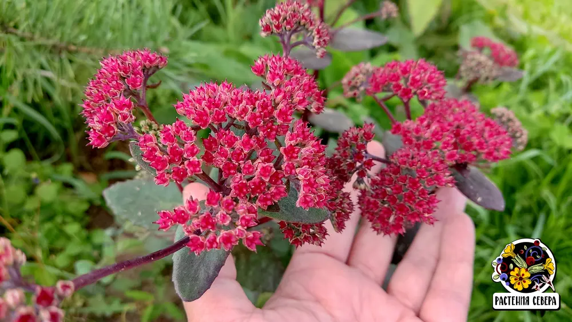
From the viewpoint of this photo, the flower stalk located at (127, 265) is 17.6cm away.
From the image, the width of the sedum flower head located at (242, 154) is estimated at 8.8cm.
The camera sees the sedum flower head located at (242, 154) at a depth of 18.5cm.
